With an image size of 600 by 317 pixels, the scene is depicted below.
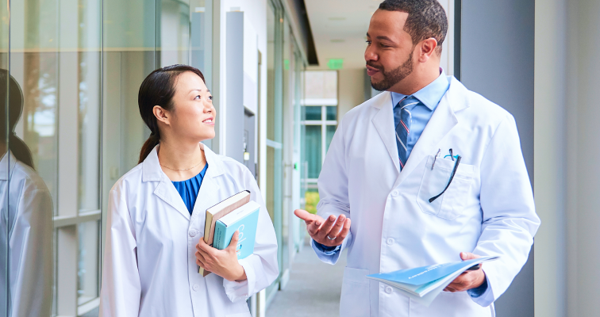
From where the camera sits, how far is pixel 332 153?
5.73 feet

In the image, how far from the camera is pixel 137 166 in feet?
5.53

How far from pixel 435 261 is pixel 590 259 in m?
1.44

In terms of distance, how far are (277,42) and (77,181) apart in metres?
4.77

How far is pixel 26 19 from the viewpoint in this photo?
142 centimetres

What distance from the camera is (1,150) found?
131 cm

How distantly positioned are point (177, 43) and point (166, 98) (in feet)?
3.48

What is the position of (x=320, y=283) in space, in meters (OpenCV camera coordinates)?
(0.29, 1.77, 6.68)

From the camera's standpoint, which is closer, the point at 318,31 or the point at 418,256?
the point at 418,256

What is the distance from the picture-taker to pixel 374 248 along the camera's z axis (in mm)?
1534

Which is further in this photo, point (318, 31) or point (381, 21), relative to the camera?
point (318, 31)

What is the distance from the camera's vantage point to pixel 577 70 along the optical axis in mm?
2500

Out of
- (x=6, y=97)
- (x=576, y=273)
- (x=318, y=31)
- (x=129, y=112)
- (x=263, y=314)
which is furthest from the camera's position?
(x=318, y=31)

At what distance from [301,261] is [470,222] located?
7.33m

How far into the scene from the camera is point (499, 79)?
2342mm

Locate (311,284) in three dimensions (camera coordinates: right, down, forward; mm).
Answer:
(161, 1771, 6586)

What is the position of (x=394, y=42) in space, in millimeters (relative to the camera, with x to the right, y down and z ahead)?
(304, -376, 1522)

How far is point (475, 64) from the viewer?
2.33m

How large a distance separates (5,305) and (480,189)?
1446mm

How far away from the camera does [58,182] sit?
1.58 metres

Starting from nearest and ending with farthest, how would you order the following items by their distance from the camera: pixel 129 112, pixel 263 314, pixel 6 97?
pixel 6 97 < pixel 129 112 < pixel 263 314

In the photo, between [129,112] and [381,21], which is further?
[129,112]

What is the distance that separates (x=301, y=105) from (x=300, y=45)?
6.12 ft
